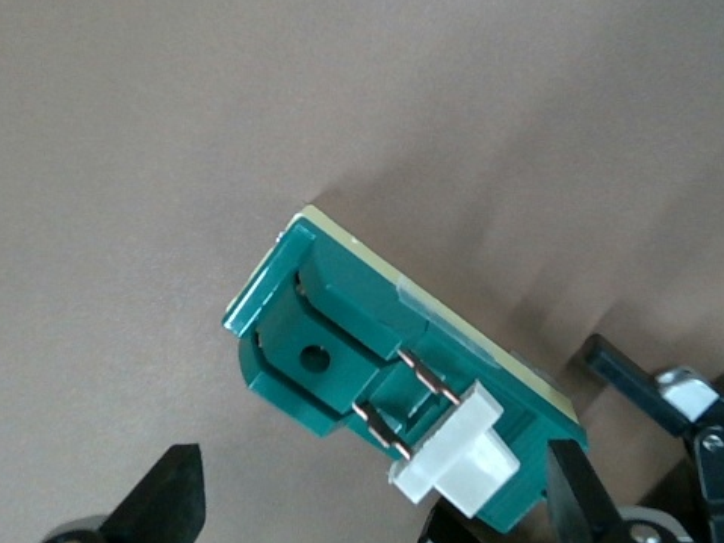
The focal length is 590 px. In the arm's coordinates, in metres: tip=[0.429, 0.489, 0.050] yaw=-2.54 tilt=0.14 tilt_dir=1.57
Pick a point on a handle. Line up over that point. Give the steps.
Handle: pixel (449, 463)
Spot straight below the gripper: (382, 425)
Offset right in the picture ≈ 0.021 m
Offset up in the picture ≈ -0.007 m
Picture right, in the arm's axes = (cos(yaw), sin(yaw)) = (cos(-2.54), sin(-2.54)) = (-0.824, -0.566)
Picture up, in the arm's axes = (-sin(yaw), cos(yaw)) = (0.566, -0.824)
Move = offset right · picture right + offset up · picture up = 0.021 · (-0.824, -0.566) + (-0.007) · (0.566, -0.824) = (-0.021, -0.006) m
Goal = tip + move = (0.429, 0.489) + (-0.021, -0.006) = (0.408, 0.483) m
Length of the move = √((-0.021)² + (-0.006)²) = 0.022 m
Lined up to begin with (within 0.02 m)? 0.022 ≥ 0.02, so no
